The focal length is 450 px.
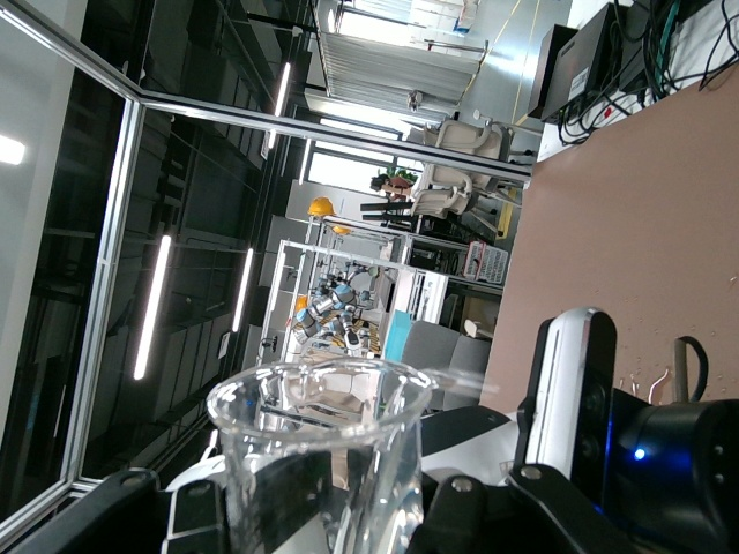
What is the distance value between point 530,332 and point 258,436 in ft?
3.449

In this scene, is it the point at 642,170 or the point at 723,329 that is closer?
the point at 723,329

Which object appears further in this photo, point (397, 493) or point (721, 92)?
point (721, 92)

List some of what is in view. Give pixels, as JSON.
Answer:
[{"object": "beaker", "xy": [314, 443]}]

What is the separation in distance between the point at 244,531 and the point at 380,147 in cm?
125.6

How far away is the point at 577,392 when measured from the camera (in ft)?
0.785

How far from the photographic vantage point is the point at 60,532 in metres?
0.084

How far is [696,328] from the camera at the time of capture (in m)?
0.560

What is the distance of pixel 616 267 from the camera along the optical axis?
0.762 meters

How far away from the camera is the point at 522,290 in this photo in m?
1.169

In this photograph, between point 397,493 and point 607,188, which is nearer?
point 397,493

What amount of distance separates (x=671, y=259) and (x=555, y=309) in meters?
0.340

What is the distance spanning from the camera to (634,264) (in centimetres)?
71.2

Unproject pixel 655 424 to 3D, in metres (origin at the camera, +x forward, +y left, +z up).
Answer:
(0.210, -0.134, -0.069)

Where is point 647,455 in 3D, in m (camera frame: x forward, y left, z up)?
(0.204, -0.127, -0.081)

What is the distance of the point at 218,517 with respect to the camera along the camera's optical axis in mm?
97

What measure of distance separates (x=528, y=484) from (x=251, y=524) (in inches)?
2.37

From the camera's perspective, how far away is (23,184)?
216.6 cm
